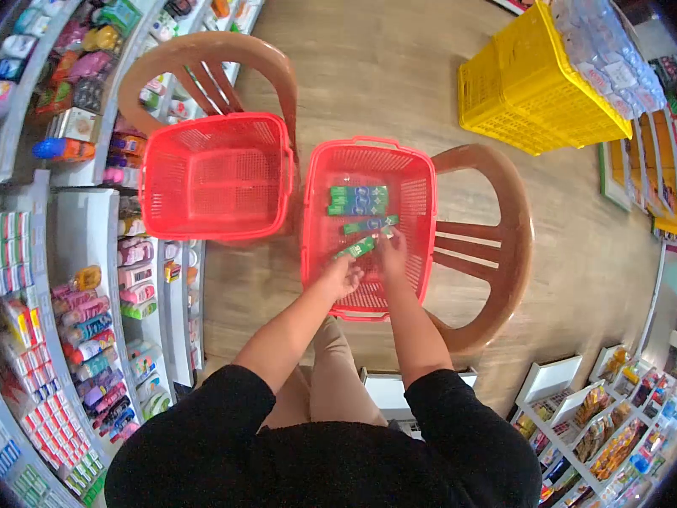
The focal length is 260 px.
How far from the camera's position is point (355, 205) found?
73.3 centimetres

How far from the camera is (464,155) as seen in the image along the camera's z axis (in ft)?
1.461

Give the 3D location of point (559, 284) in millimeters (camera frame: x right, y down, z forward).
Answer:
(1453, 203, 1242)

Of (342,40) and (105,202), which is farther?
(342,40)

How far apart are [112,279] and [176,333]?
0.522 m

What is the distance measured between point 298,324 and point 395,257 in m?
0.278

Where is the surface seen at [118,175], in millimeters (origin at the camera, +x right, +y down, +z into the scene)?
(-557, -198, 462)

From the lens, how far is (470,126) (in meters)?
1.086

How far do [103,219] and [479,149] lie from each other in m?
0.850

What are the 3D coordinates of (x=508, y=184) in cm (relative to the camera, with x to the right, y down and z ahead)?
(30.6, -12.4, 38.3)

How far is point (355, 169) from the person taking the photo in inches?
28.35

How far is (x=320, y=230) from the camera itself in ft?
2.480

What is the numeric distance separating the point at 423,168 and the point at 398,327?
1.173 feet

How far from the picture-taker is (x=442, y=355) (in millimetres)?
401

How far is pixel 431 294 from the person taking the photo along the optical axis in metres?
1.269

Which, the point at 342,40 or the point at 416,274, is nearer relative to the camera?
the point at 416,274

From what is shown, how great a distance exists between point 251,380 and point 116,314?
0.514 m

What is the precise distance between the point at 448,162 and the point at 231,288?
102.7cm

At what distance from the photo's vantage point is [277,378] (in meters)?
0.347

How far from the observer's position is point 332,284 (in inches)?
20.36
